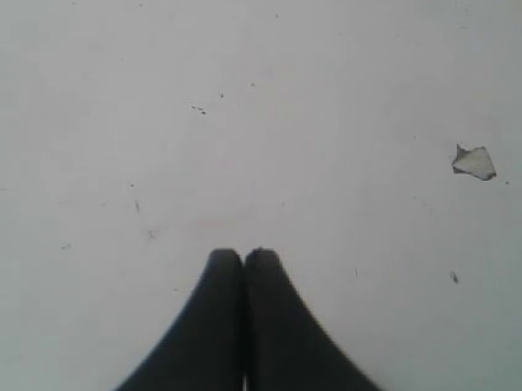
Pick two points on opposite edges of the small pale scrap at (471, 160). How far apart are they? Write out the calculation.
Actual span ≈ 1.8 cm
Endpoints: (455, 156), (493, 166)
Span in the image = √((493 − 455)² + (166 − 156)²) = 39 px
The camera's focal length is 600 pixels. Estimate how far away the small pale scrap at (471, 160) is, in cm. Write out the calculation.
Depth = focal length × actual span ÷ span in the image = 600 × 1.8 ÷ 39 = 27.7 cm
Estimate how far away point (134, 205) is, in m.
0.268
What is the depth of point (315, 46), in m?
0.353
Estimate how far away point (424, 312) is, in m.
0.238
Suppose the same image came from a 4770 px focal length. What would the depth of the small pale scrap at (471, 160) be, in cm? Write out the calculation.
Depth = focal length × actual span ÷ span in the image = 4770 × 1.8 ÷ 39 = 220.2 cm
